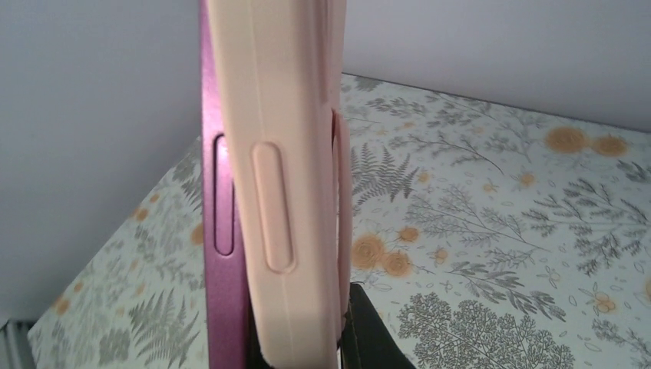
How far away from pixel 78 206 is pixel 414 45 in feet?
2.196

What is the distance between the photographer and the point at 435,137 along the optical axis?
0.452m

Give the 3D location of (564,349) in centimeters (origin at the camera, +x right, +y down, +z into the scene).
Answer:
(20.7, 14.1, 28.4)

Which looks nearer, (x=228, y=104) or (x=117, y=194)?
(x=228, y=104)

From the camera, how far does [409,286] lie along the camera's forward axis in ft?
1.193

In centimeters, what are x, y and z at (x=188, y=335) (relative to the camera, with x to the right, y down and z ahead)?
(-18.9, 20.2, 44.7)

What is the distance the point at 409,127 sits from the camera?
1.570 ft

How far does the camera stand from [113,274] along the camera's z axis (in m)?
0.576

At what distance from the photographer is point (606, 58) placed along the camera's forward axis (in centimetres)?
31.8

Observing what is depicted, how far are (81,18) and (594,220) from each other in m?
0.768

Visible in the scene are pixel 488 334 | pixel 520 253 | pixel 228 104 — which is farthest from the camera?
pixel 520 253

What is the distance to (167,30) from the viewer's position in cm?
63.2

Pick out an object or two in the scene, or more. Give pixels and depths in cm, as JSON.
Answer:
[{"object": "pink case", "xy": [288, 193], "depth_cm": 4.1}]

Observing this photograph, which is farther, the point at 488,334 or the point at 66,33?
the point at 66,33

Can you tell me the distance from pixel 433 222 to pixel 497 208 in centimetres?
7.2

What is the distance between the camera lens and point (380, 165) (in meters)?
0.465

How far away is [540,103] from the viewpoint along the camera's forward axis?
40.9 cm

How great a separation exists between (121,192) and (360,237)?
0.538m
